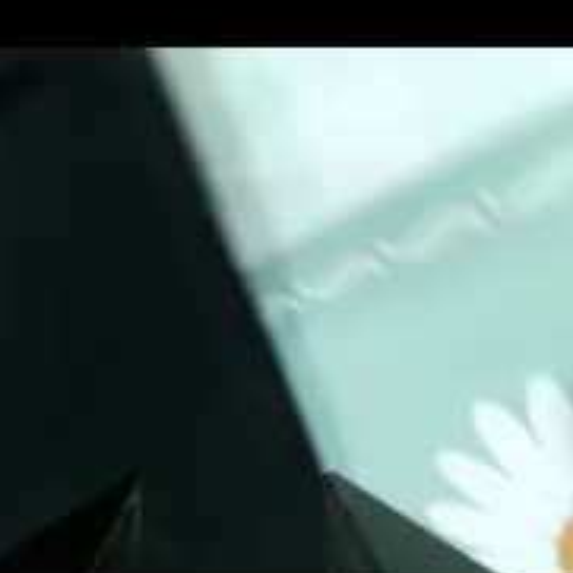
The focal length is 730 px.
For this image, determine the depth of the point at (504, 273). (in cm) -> 22.9
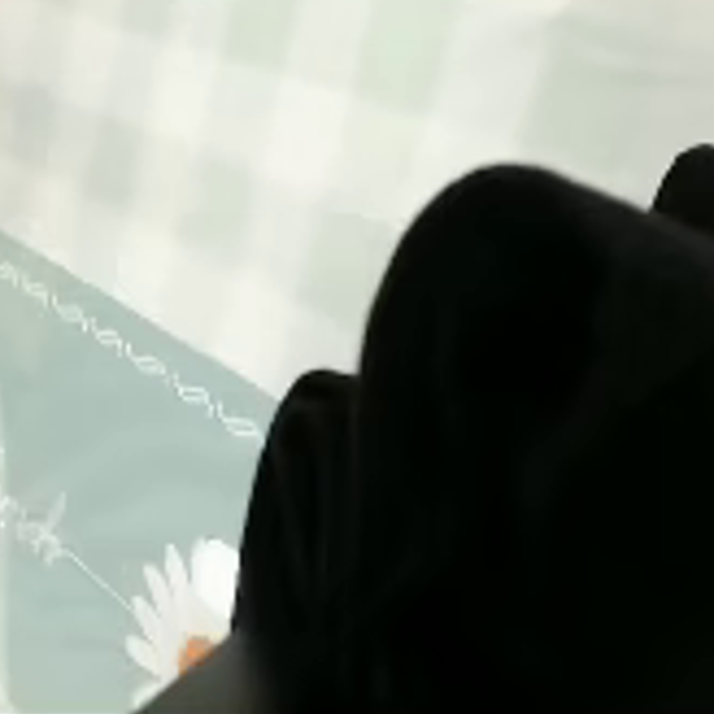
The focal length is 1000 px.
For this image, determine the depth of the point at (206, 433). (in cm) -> 44.9
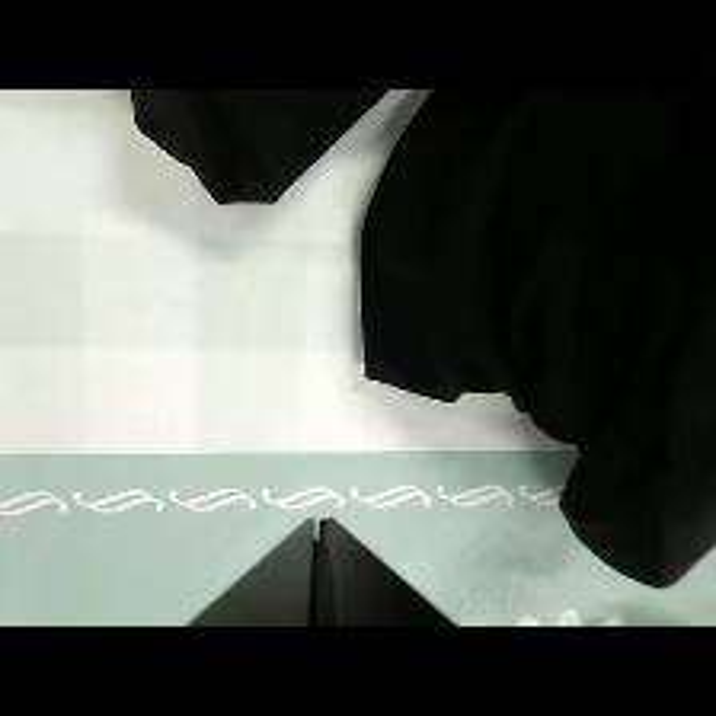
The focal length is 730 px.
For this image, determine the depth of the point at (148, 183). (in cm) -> 26.8
